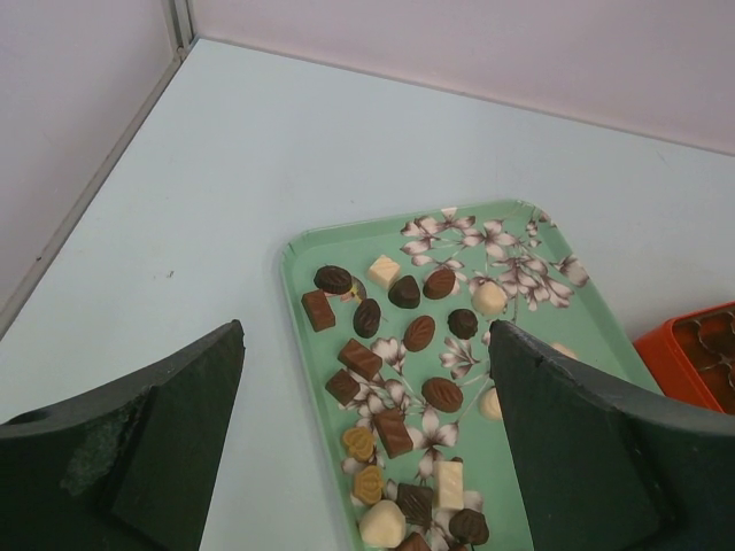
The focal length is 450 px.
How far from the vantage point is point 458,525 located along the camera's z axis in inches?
12.73

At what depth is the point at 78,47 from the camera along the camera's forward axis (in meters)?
0.446

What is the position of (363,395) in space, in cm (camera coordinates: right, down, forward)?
(-0.7, 9.8, 37.5)

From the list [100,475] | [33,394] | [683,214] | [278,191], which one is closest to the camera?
[100,475]

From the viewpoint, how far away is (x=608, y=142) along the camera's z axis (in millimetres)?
633

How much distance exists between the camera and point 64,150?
45.7 cm

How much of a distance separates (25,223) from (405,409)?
396 millimetres

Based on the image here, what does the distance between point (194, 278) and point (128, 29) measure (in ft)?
1.098

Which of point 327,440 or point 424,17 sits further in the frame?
point 424,17

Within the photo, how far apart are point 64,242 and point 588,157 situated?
63.0cm

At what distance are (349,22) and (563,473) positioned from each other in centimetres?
64.1

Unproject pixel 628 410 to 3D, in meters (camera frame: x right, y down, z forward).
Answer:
(0.043, 0.022, 0.074)

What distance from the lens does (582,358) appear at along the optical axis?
1.401ft

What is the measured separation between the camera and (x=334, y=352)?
1.286 feet

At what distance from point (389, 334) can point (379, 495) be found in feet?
0.449

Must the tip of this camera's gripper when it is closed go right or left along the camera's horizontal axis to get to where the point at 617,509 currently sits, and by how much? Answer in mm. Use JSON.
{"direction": "right", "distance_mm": 42}

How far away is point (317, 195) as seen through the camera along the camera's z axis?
49.2 centimetres

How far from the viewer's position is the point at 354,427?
35.1 cm

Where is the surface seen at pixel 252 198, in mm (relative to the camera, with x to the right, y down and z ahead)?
(-127, -86, 476)

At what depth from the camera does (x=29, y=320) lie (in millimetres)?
370

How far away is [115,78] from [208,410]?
542 millimetres

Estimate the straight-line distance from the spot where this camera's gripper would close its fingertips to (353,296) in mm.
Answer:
276

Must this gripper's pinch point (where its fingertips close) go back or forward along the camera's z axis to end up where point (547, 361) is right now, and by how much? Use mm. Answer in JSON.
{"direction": "back", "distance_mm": 45}

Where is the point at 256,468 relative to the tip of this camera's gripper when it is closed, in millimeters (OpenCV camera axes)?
(-85, 125, 186)

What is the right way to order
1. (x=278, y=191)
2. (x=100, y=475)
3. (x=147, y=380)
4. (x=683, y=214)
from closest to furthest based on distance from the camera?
(x=100, y=475)
(x=147, y=380)
(x=278, y=191)
(x=683, y=214)

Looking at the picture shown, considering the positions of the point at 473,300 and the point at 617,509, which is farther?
the point at 473,300

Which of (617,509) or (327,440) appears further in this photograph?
(327,440)
